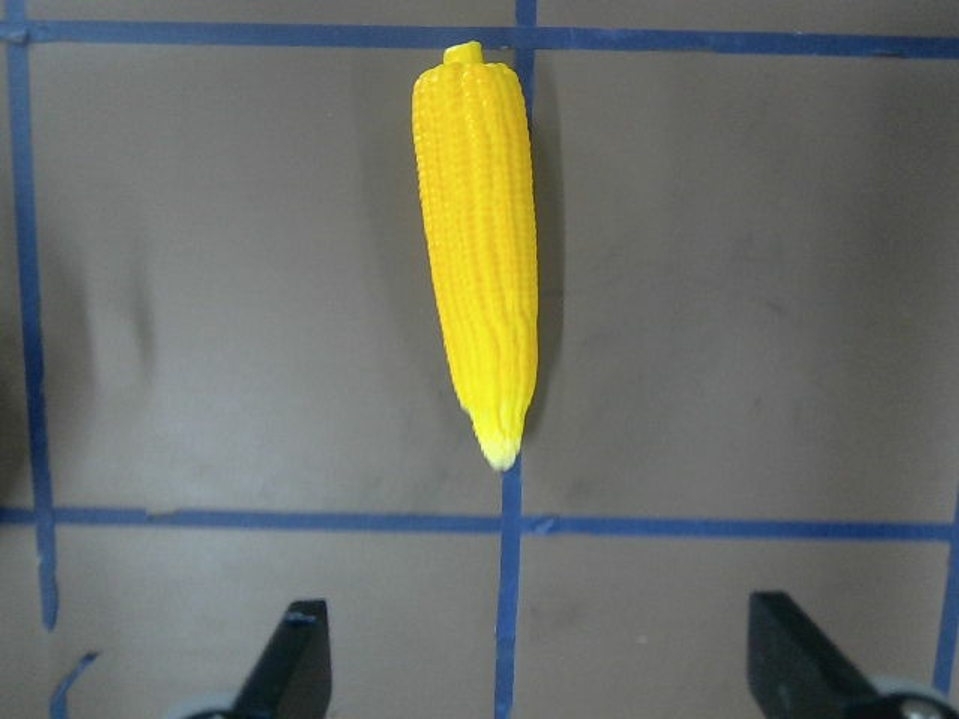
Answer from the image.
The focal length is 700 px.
The sideways and vertical offset from the gripper's axis to the corn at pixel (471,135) is 1.8cm to the left and 13.8cm up.
From where the picture was taken, the corn is about 29.1cm away.
